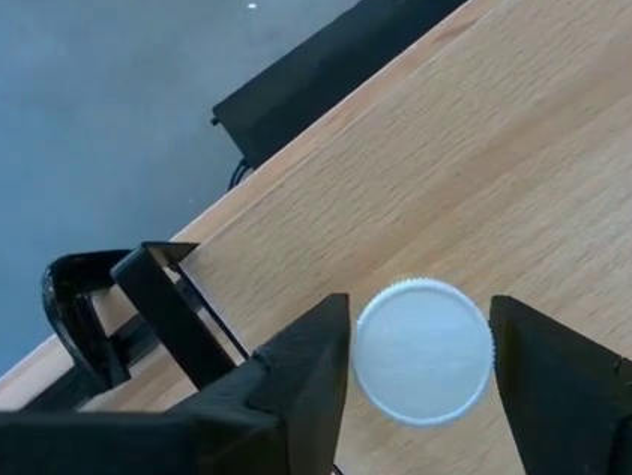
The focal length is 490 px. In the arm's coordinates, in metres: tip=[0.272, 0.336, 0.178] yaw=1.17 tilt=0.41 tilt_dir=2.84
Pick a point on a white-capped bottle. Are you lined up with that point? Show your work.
White-capped bottle: at (424, 349)
Where the gripper would land: (429, 319)
Error right in the image ≈ -0.002 m
Error up in the image ≈ -0.004 m
Image right, in the arm's axes = (cos(yaw), sin(yaw)) = (cos(1.17), sin(1.17)) = (0.390, 0.921)
Image up, in the arm's axes = (-sin(yaw), cos(yaw)) = (-0.921, 0.390)
Move = error right × image right + error up × image up = -0.002 × (0.390, 0.921) + (-0.004) × (-0.921, 0.390) = (0.003, -0.003) m
Target = tip + move = (0.272, 0.336) + (0.003, -0.003) = (0.275, 0.333) m
Distance to move = √(0.003² + (-0.003)²) = 0.004 m
Lined up (within 0.02 m)? 0.004 < 0.02, so yes
